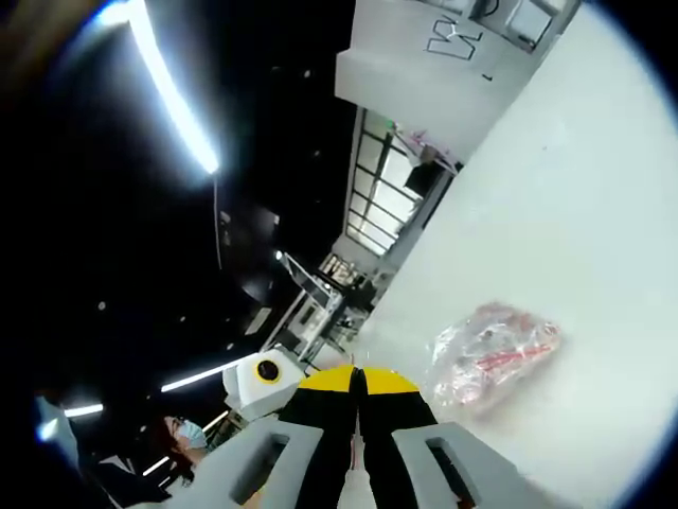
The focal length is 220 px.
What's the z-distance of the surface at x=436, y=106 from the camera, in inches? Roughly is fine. 73 inches.
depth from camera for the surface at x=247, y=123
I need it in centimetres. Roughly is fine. 186 centimetres.
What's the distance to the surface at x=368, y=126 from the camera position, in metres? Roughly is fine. 3.33 metres.
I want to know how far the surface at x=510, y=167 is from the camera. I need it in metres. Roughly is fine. 0.27 metres.
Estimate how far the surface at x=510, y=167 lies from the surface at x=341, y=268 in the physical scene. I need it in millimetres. 5033 millimetres.
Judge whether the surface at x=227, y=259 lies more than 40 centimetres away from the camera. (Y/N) Y.
